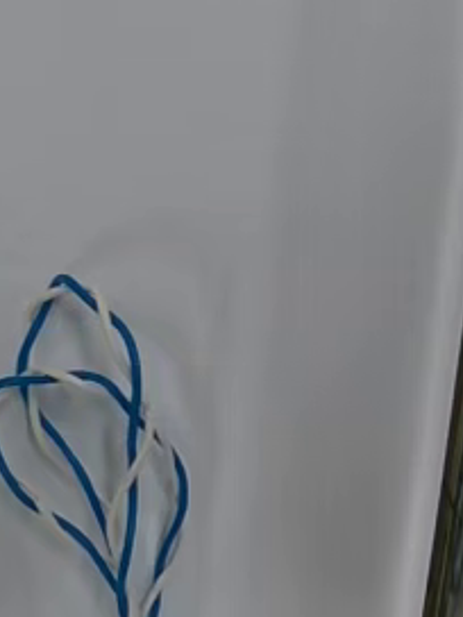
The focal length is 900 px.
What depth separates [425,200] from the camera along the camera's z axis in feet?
0.391

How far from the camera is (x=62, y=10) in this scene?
0.112 metres

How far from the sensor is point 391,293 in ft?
0.394

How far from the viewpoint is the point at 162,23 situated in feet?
0.373

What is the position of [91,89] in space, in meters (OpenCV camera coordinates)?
(-0.017, -0.026, 0.113)

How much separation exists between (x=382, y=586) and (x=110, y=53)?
0.259ft

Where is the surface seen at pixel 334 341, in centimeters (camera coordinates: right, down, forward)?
(1.4, 0.5, 12.0)

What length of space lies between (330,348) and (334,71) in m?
0.034

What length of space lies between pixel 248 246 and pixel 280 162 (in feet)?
0.036

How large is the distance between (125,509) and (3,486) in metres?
0.017

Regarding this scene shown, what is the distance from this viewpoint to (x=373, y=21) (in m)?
0.116

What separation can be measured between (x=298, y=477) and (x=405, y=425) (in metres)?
0.016

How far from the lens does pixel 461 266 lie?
0.396ft

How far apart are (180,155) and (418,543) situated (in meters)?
0.062

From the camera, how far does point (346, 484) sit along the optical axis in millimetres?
122

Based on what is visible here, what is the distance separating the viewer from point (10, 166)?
11.3 cm

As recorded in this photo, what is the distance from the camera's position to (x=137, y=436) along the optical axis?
118mm

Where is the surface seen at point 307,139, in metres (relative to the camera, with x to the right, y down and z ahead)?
(0.009, -0.020, 0.117)
